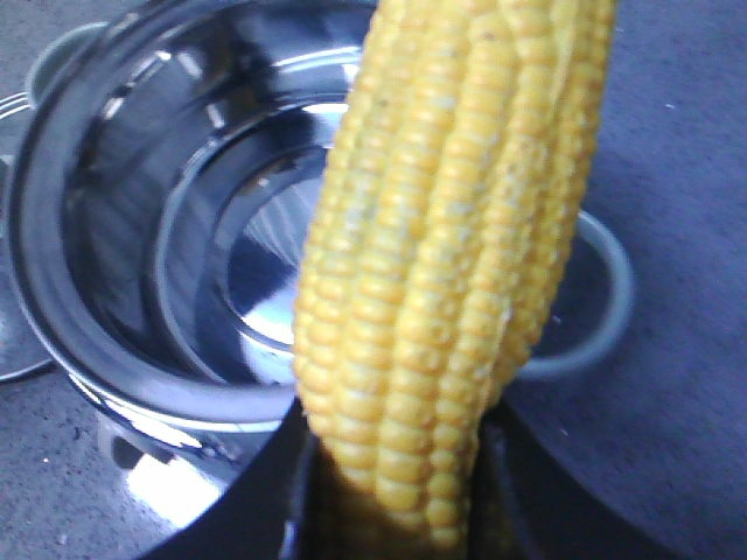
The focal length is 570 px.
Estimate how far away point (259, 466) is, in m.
0.080
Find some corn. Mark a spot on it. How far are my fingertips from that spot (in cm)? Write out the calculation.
Where the fingertips would meet: pixel (381, 422), depth: about 11.7 cm
Corn: pixel (455, 177), depth: about 8.1 cm
Forward = object depth - fingertip depth = 8.1 - 11.7 = -3.6 cm
Right of the fingertips: about 1.0 cm
Down from the fingertips: about -4.5 cm
Total distance = sqrt(forward^2 + right^2 + down^2) = sqrt((-3.6)^2 + 1.0^2 + (-4.5)^2) = 5.8 cm
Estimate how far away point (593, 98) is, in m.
0.086
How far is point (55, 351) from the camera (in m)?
0.219
